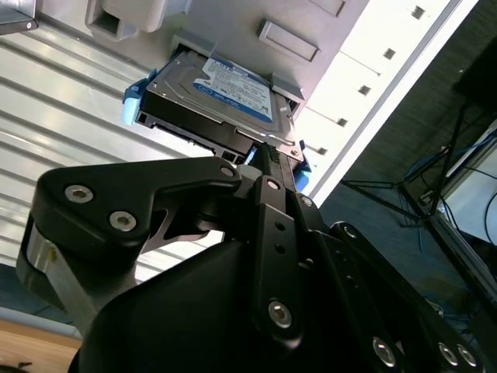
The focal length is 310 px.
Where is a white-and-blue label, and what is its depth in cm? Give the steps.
Pixel: (234, 88)
Edges: (202, 70), (270, 104)
Apparent size = sqrt((270 - 202)^2 + (104 - 70)^2) = 76 px
Actual size: about 5.8 cm
Depth = focal length * actual size / apparent size = 310 * 5.8 / 76 = 23.7 cm
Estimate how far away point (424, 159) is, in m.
1.24
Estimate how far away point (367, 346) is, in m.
0.07
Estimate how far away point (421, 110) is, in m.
1.13
